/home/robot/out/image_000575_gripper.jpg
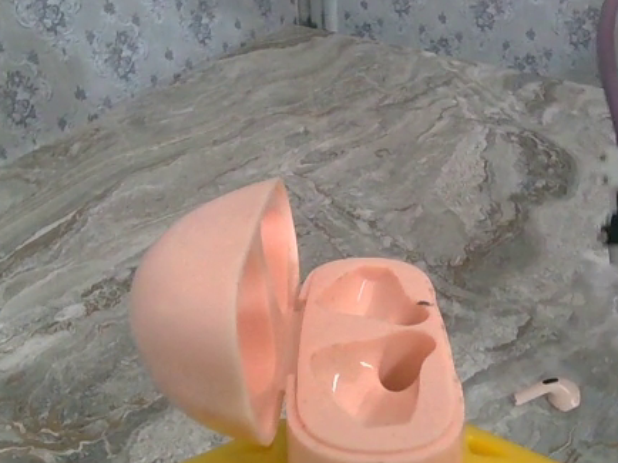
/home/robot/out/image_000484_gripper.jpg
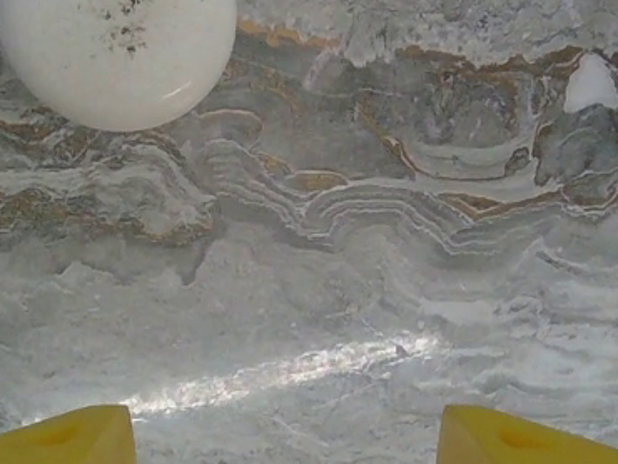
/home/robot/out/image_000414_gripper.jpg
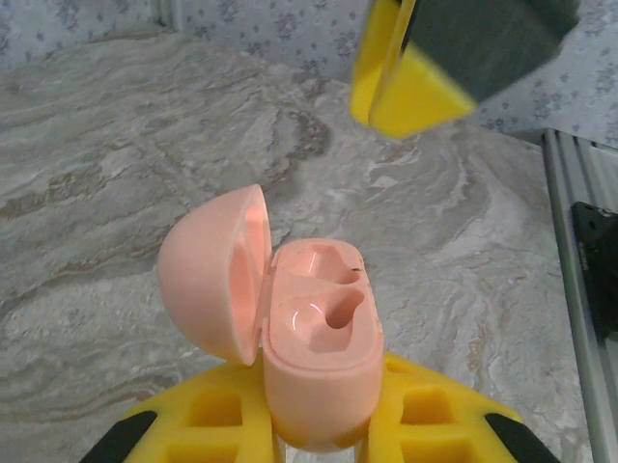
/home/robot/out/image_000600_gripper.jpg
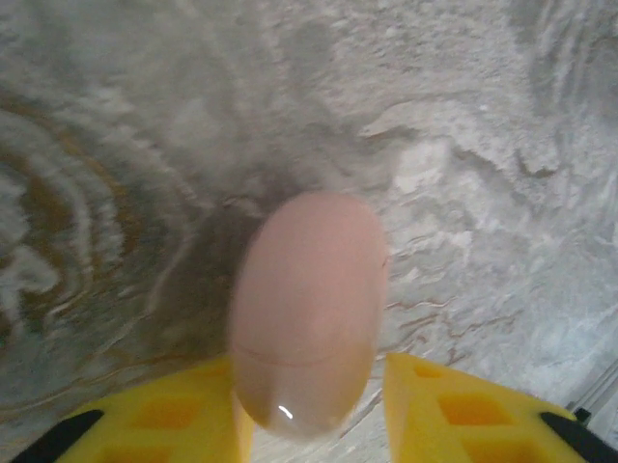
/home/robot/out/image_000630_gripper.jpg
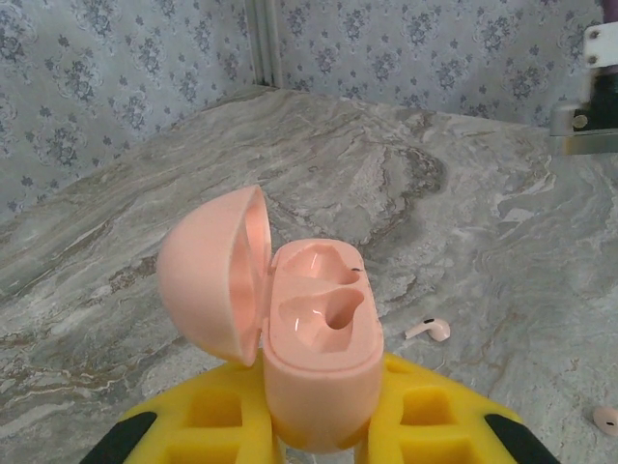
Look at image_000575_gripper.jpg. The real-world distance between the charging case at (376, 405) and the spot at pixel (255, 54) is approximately 0.644 metres.
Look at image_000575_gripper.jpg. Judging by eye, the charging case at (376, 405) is 0.066 metres from the camera.
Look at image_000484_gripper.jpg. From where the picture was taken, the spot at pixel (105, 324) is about 0.162 metres away.
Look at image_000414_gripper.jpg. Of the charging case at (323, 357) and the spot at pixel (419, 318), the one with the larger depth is the spot at pixel (419, 318).
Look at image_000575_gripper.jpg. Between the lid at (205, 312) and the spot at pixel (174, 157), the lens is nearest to the lid at (205, 312).
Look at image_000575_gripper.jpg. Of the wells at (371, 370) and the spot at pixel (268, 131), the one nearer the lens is the wells at (371, 370).
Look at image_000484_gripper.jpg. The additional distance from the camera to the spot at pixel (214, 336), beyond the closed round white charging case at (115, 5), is 0.049 metres.
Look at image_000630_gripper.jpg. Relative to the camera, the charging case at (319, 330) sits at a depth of 0.070 metres.
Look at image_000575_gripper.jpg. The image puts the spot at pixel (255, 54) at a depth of 0.666 metres.
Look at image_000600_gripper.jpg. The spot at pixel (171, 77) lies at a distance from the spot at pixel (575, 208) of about 0.208 metres.
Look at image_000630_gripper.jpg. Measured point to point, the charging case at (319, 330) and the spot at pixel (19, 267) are 0.407 metres apart.
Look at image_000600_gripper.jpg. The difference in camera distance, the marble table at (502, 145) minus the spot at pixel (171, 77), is 0.069 metres.
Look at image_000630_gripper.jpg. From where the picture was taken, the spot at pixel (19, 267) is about 0.361 metres away.
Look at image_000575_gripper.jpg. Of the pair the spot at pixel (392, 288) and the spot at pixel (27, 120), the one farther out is the spot at pixel (27, 120).
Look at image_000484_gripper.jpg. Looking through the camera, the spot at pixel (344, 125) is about 0.174 metres away.
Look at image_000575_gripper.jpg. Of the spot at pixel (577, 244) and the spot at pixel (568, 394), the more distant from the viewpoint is the spot at pixel (577, 244).
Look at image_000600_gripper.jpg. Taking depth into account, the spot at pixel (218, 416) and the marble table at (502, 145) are 0.126 metres apart.
